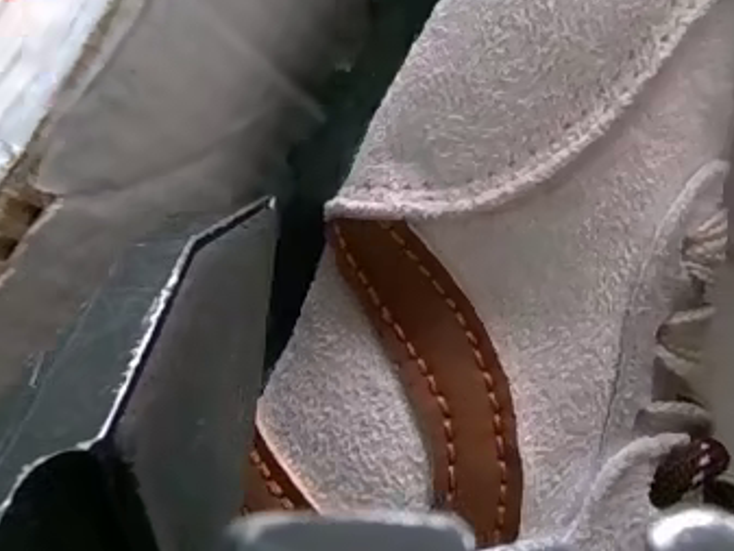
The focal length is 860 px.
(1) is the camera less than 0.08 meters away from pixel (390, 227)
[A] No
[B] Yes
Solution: A
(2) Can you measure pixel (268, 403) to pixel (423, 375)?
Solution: 0.020 meters
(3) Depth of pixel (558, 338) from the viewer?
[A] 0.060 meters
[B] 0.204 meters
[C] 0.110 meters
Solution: C
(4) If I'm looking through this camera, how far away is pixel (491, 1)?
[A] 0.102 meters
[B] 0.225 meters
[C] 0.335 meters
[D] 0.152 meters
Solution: A
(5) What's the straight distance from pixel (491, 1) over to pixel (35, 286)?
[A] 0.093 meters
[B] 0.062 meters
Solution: B
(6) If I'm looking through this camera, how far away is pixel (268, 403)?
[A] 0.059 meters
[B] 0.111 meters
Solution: B
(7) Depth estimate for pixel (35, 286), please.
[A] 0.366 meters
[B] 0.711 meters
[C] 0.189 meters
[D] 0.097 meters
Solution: D
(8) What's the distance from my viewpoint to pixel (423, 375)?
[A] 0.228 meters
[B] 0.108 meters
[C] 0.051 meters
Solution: B
